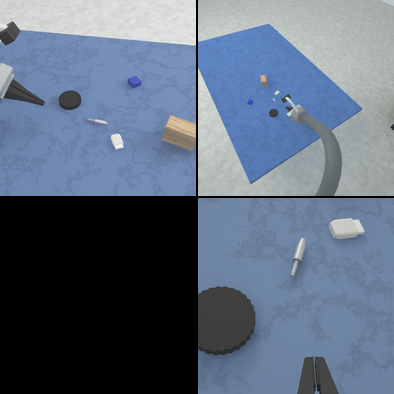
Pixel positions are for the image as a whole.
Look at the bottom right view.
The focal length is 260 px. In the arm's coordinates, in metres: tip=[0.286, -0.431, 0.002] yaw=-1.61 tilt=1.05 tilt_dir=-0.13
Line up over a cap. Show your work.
Cap: pixel (219, 320)
Spot straight below the gripper: (296, 380)
Offset right in the picture ≈ -0.062 m
Offset up in the picture ≈ 0.041 m
Picture right, in the arm's axes = (cos(yaw), sin(yaw)) = (cos(-1.61), sin(-1.61)) = (-0.039, -0.999)
Picture up, in the arm's axes = (-sin(yaw), cos(yaw)) = (0.999, -0.039)
Move = offset right · picture right + offset up · picture up = -0.062 · (-0.039, -0.999) + 0.041 · (0.999, -0.039) = (0.043, 0.060) m
Goal = tip + move = (0.286, -0.431) + (0.043, 0.060) = (0.329, -0.371) m
Length of the move = √(0.043² + 0.060²) = 0.074 m
Lined up to begin with (within 0.02 m)? 0.074 ≥ 0.02, so no
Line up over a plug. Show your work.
Plug: pixel (298, 255)
Spot straight below the gripper: (296, 380)
Offset right in the picture ≈ 0.002 m
Offset up in the picture ≈ 0.113 m
Picture right, in the arm's axes = (cos(yaw), sin(yaw)) = (cos(-1.61), sin(-1.61)) = (-0.039, -0.999)
Picture up, in the arm's axes = (-sin(yaw), cos(yaw)) = (0.999, -0.039)
Move = offset right · picture right + offset up · picture up = 0.002 · (-0.039, -0.999) + 0.113 · (0.999, -0.039) = (0.113, -0.006) m
Goal = tip + move = (0.286, -0.431) + (0.113, -0.006) = (0.399, -0.437) m
Length of the move = √(0.113² + (-0.006)²) = 0.113 m
Lined up to begin with (within 0.02 m)? 0.113 ≥ 0.02, so no
